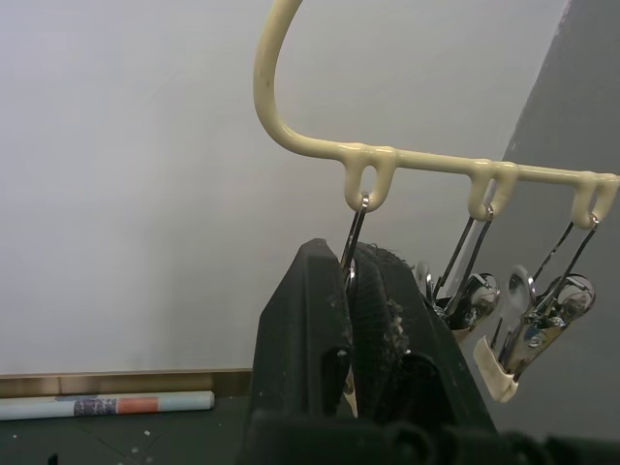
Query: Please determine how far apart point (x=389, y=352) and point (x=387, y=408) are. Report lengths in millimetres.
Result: My estimate is 10 mm.
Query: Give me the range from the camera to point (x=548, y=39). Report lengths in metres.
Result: It's about 0.693 m away.
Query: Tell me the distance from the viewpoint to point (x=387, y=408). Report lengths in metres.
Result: That's 0.067 m.
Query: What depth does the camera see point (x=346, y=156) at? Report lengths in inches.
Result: Approximately 4.5 in.
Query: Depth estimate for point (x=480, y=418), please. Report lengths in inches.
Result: Somewhere near 2.4 in.
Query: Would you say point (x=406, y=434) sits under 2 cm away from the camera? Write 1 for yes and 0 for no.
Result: 0
